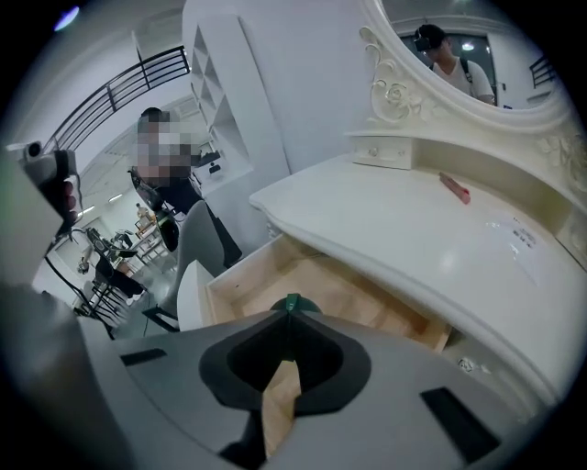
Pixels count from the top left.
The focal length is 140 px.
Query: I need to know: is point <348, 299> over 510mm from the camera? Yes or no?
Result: no
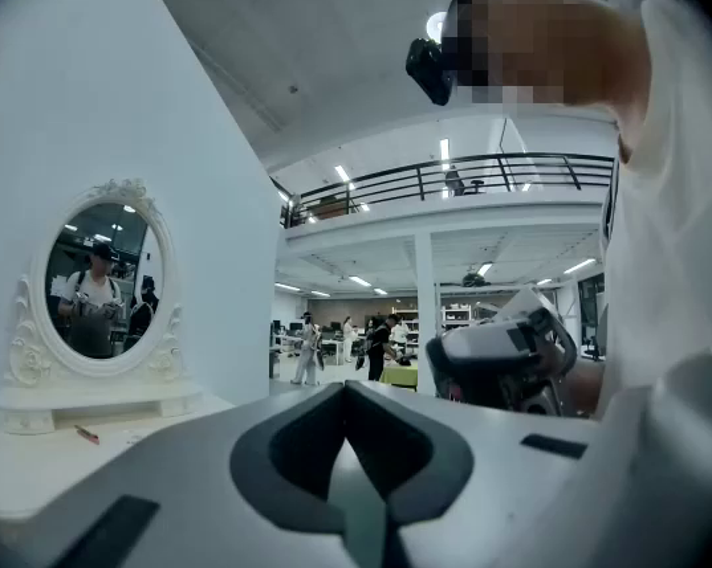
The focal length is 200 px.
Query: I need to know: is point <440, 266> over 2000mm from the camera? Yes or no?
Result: yes
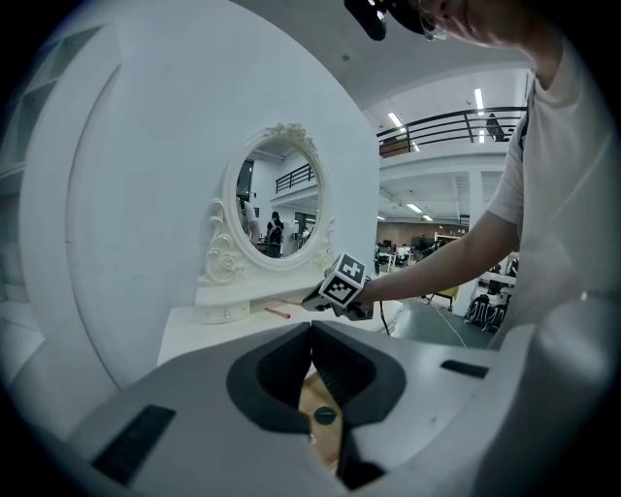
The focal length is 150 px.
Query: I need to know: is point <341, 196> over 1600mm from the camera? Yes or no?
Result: no
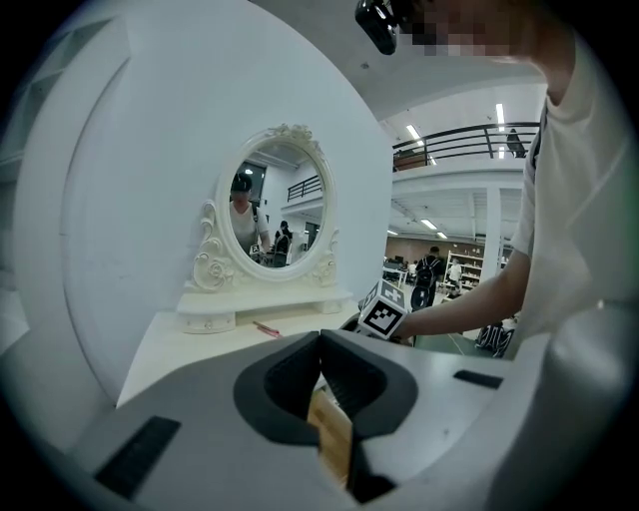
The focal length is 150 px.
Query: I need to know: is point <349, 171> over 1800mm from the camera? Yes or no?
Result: no
